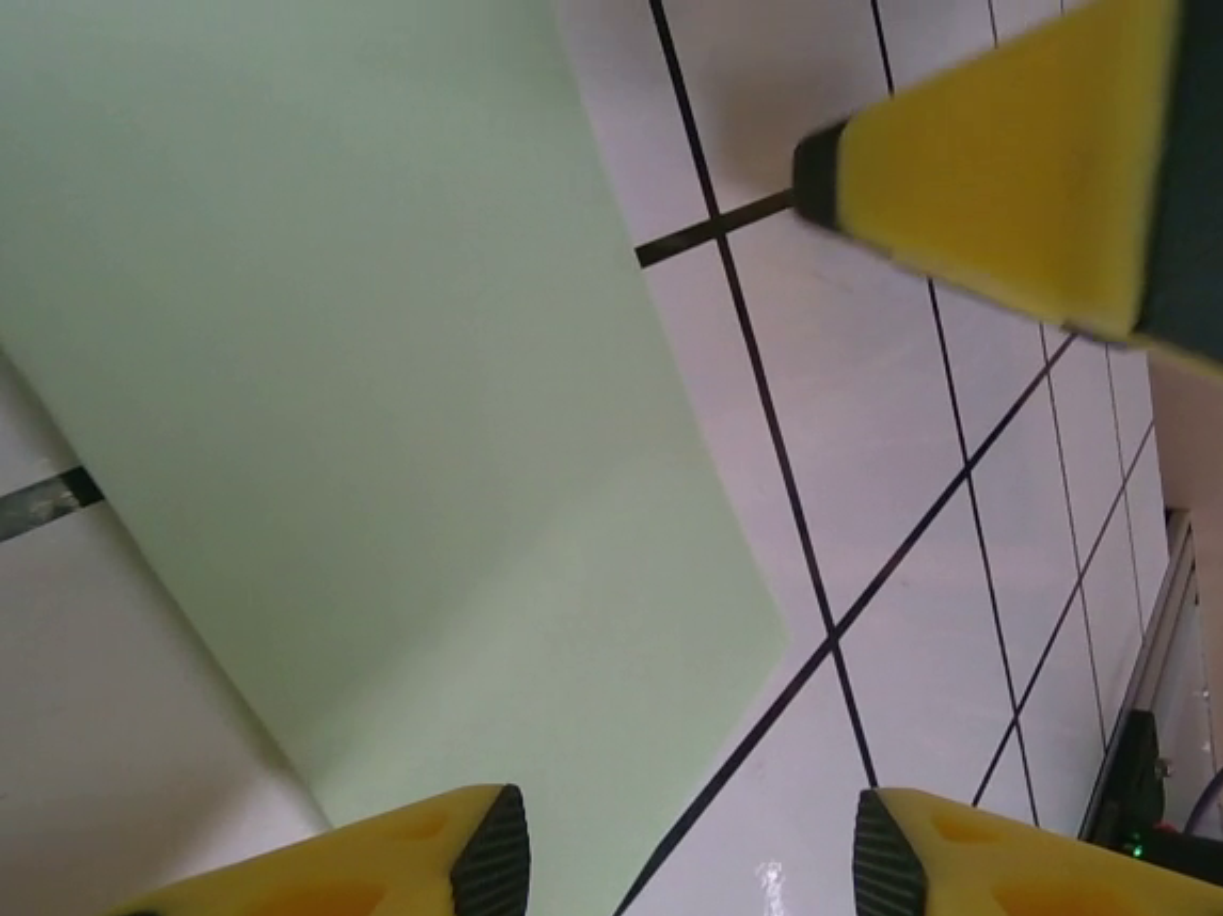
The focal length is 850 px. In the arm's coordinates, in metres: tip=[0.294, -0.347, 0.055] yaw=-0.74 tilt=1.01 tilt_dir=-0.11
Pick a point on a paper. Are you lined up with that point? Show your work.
Paper: pixel (383, 404)
Spot straight below the gripper: (446, 766)
Offset right in the picture ≈ -0.012 m
Offset up in the picture ≈ 0.050 m
Picture right, in the arm's axes = (cos(yaw), sin(yaw)) = (cos(-0.74), sin(-0.74)) = (0.738, -0.674)
Picture up, in the arm's axes = (-sin(yaw), cos(yaw)) = (0.674, 0.738)
Move = offset right × picture right + offset up × picture up = -0.012 × (0.738, -0.674) + 0.050 × (0.674, 0.738) = (0.025, 0.045) m
Goal = tip + move = (0.294, -0.347) + (0.025, 0.045) = (0.319, -0.302) m
Distance to move = √(0.025² + 0.045²) = 0.051 m
Lined up (within 0.02 m)? 0.051 ≥ 0.02, so no
